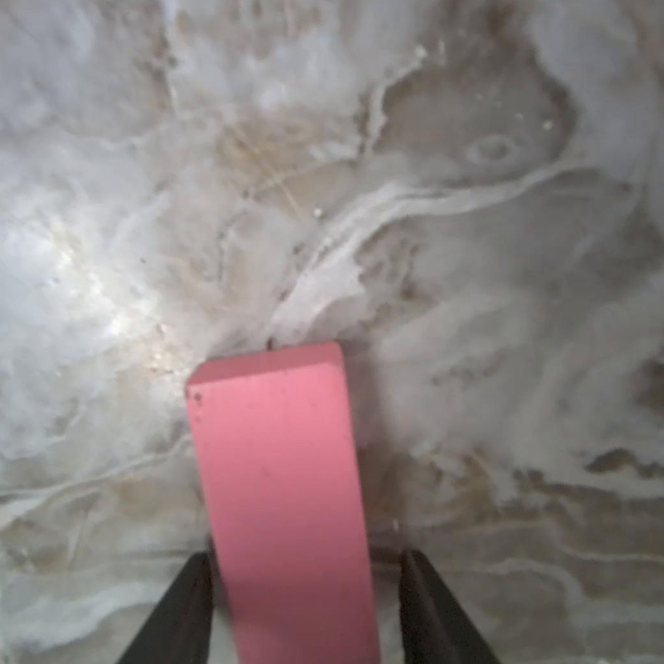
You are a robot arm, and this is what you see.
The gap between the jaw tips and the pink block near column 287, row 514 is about 2.5cm.
